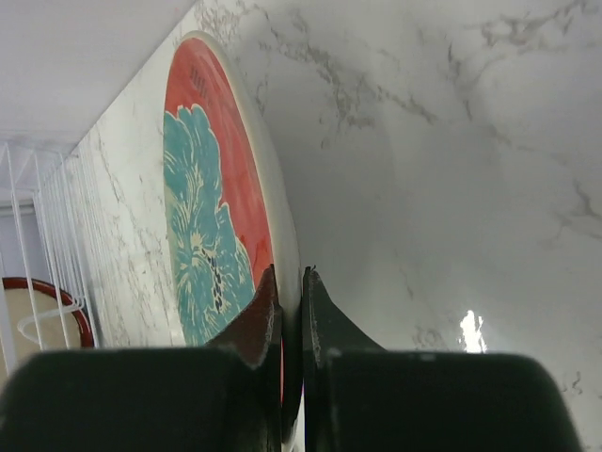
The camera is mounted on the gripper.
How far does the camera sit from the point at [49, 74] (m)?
0.307

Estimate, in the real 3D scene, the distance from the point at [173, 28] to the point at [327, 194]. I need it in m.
0.193

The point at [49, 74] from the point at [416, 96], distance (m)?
0.313

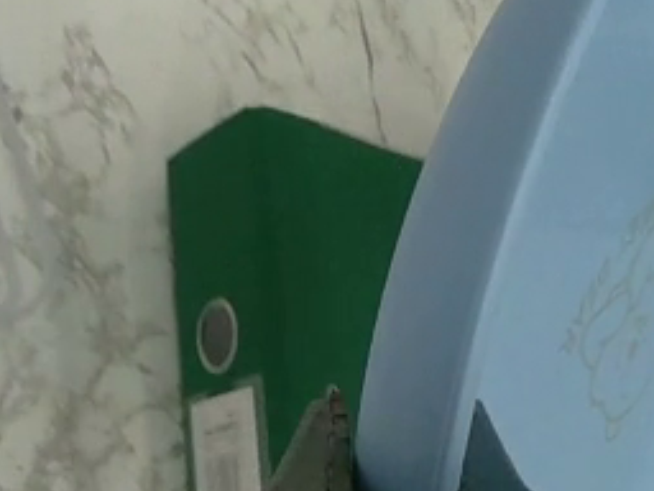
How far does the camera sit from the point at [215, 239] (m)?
0.417

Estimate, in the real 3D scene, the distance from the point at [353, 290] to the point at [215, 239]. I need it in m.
0.060

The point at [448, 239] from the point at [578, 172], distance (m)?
0.066

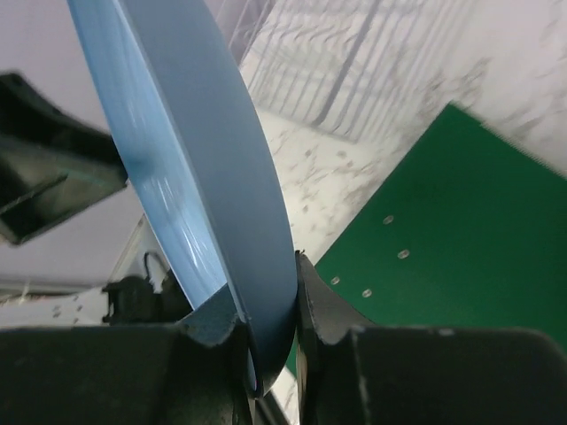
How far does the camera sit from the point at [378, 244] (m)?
0.333

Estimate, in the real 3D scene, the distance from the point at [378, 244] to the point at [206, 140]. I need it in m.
0.283

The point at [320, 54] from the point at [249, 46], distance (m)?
0.229

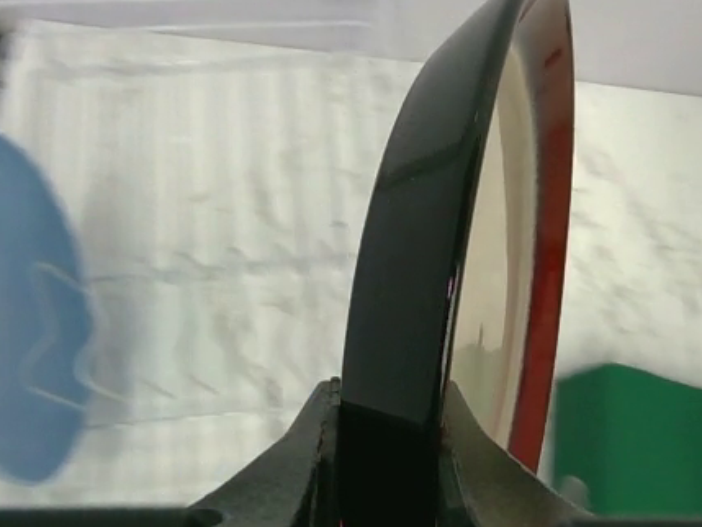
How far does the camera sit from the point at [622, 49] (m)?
0.551

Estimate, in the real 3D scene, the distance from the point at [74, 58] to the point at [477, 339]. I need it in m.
0.501

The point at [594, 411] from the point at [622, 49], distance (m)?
0.327

